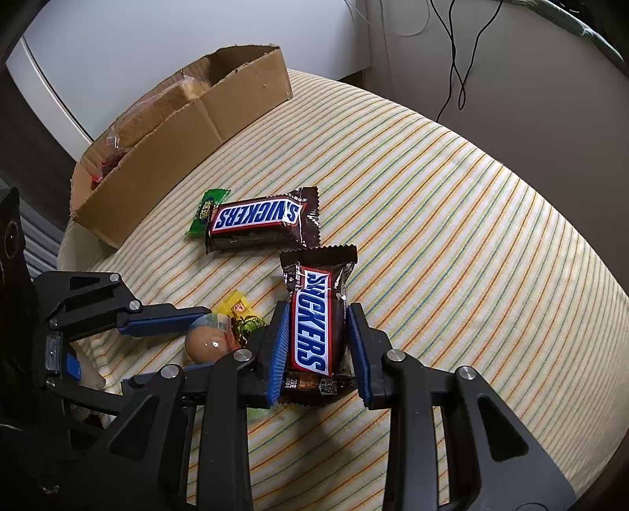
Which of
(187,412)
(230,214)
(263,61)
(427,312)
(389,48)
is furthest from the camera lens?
(389,48)

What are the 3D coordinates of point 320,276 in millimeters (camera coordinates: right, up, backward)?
(3, -13, -119)

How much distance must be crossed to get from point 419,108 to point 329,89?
0.39 meters

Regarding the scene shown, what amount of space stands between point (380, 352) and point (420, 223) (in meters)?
0.09

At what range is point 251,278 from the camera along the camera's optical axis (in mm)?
145

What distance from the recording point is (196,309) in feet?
0.41

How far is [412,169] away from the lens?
16.0 cm

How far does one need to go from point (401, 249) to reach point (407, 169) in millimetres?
65

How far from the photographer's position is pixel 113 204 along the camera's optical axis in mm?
150

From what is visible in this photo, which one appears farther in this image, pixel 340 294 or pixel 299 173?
pixel 299 173

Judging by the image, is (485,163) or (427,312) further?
(485,163)

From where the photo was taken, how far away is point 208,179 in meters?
0.19

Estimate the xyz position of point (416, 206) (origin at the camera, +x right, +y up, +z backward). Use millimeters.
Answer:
(66, 28, -147)

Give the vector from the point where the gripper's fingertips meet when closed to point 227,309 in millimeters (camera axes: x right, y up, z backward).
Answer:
(-52, 2, -3)

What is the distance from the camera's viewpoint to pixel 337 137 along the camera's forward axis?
186mm

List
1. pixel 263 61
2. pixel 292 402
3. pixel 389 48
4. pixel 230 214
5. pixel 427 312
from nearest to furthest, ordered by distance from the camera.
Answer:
pixel 292 402, pixel 427 312, pixel 230 214, pixel 263 61, pixel 389 48

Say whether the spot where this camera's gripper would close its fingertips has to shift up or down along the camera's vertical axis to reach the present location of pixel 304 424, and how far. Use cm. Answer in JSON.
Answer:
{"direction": "down", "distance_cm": 5.4}

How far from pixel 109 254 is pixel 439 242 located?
28.6 cm

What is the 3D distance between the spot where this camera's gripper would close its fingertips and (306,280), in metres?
0.02

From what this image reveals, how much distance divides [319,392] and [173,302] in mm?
113

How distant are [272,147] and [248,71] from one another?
3.13 inches

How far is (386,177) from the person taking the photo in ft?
0.53

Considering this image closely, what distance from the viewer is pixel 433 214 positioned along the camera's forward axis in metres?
0.14

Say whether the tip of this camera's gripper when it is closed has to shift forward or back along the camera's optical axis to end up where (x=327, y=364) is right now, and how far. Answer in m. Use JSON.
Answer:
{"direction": "back", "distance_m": 0.032}

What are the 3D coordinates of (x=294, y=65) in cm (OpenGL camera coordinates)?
(-4.2, 37.3, -38.9)

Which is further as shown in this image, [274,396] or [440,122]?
[440,122]

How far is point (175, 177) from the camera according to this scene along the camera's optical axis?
0.624ft
